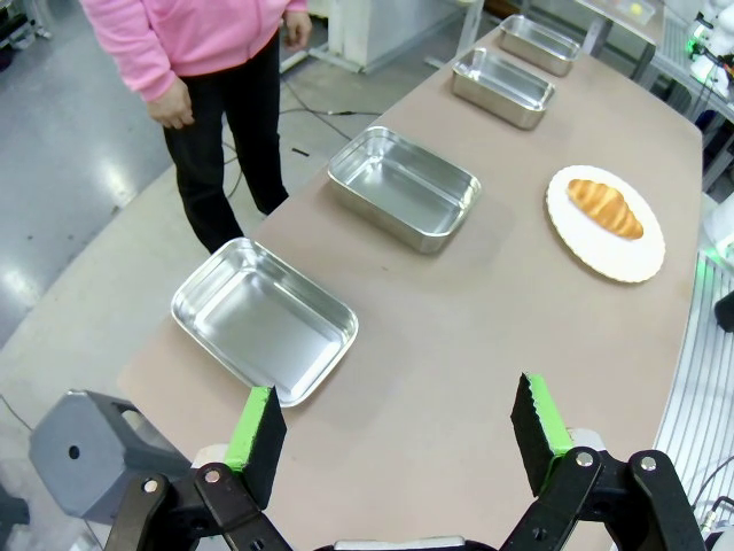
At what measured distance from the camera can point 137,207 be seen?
5.366ft

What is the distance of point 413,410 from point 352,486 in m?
0.10

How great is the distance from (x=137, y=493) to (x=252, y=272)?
0.42 metres

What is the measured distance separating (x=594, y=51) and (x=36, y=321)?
2.92 metres

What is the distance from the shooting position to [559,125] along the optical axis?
0.69 metres

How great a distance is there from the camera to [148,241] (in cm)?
155.5

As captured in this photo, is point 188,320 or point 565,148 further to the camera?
point 565,148

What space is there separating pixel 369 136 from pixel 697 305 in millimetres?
777

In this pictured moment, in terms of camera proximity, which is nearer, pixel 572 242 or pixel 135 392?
pixel 135 392

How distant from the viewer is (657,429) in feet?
1.41

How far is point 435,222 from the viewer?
557 millimetres

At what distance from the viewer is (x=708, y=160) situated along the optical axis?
5.857 feet

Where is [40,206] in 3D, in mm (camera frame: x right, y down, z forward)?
(-1613, -374, 1586)

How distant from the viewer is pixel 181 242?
156.5 cm

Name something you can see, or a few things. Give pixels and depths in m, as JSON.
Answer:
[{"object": "bread", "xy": [604, 207], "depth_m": 0.569}]

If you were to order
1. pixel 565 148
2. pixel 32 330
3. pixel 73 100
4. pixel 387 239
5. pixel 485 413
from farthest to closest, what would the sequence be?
pixel 73 100 > pixel 32 330 > pixel 565 148 > pixel 387 239 > pixel 485 413

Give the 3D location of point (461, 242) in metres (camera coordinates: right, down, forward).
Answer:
(0.126, -0.052, 0.544)

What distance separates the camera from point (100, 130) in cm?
183.0
